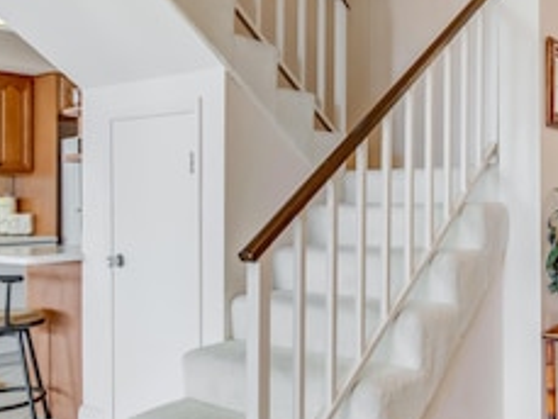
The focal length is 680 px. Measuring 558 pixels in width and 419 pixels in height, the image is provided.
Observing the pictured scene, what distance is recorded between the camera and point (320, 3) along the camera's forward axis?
12.0 ft

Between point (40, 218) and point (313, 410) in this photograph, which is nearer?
point (313, 410)

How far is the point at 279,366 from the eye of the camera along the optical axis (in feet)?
8.21

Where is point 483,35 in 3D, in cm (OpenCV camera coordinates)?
(98, -82, 307)

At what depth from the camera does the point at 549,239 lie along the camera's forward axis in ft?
9.31

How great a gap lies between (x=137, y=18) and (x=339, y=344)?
5.10ft

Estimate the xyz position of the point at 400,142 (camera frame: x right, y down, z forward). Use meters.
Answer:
(0.77, -0.41, 4.10)

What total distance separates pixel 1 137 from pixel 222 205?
11.0 ft

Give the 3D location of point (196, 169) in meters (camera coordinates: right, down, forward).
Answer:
(-0.32, -0.18, 3.14)

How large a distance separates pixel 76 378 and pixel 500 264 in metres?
2.27

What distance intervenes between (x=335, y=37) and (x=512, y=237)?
1625mm

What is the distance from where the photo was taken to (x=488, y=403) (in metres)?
2.82

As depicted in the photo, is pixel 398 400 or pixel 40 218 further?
pixel 40 218

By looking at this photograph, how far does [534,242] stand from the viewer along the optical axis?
9.16ft

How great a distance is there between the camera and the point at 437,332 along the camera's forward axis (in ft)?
7.94

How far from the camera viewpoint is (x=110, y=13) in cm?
303

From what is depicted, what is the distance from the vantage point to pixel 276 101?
321 centimetres

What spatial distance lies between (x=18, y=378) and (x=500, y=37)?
3.76 meters

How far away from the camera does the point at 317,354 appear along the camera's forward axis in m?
2.56

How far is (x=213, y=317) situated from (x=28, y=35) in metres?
1.64

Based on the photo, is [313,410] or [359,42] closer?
[313,410]

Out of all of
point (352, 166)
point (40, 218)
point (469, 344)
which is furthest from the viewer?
point (40, 218)

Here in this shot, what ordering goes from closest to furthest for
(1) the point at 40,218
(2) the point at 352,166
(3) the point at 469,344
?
(3) the point at 469,344, (2) the point at 352,166, (1) the point at 40,218
